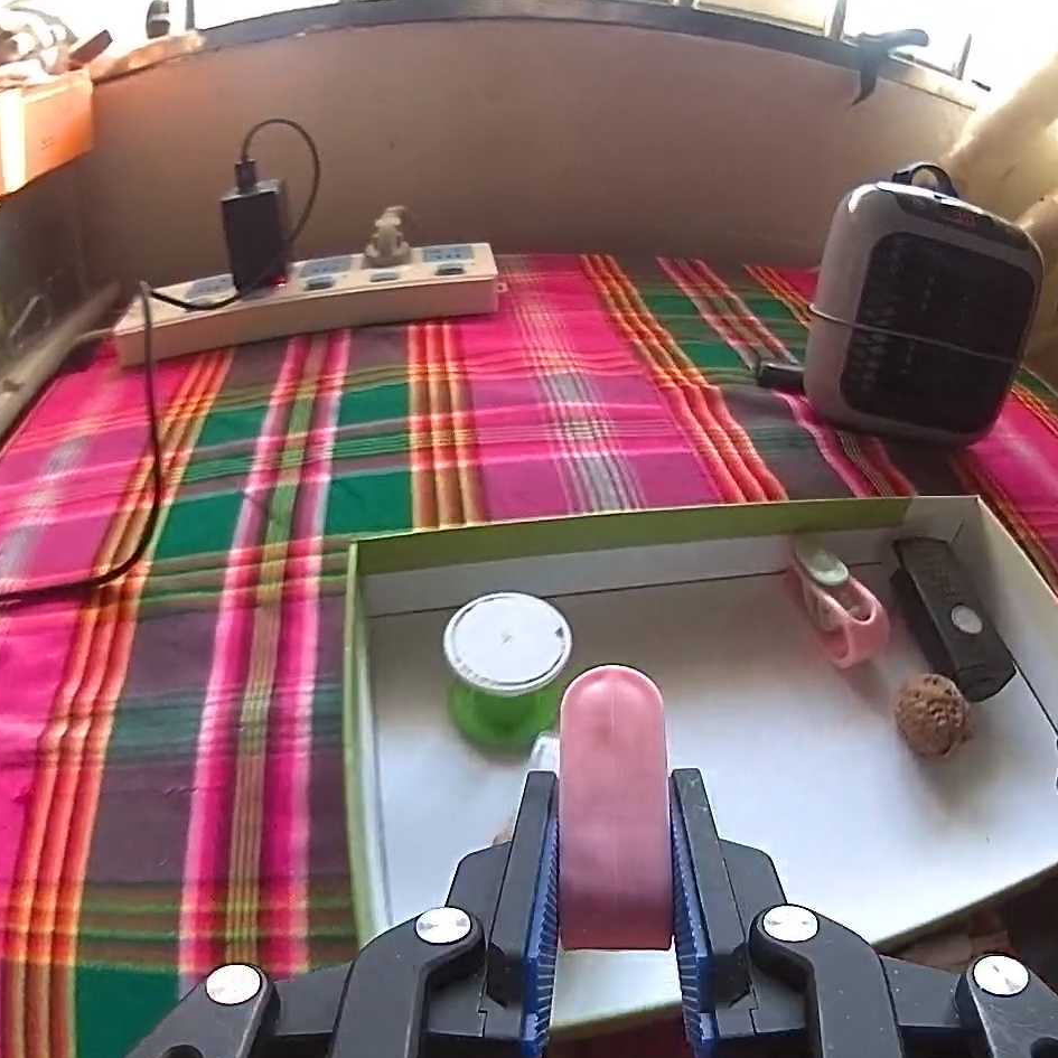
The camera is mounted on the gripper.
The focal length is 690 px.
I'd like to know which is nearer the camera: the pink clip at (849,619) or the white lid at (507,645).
white lid
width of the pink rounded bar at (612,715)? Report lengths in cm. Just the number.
1.7
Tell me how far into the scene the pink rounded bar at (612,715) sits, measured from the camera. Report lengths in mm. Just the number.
112
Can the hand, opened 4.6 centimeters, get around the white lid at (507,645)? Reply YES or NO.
YES
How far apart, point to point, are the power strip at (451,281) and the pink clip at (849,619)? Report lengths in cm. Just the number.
30.9
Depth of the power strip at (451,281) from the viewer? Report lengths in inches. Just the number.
14.7
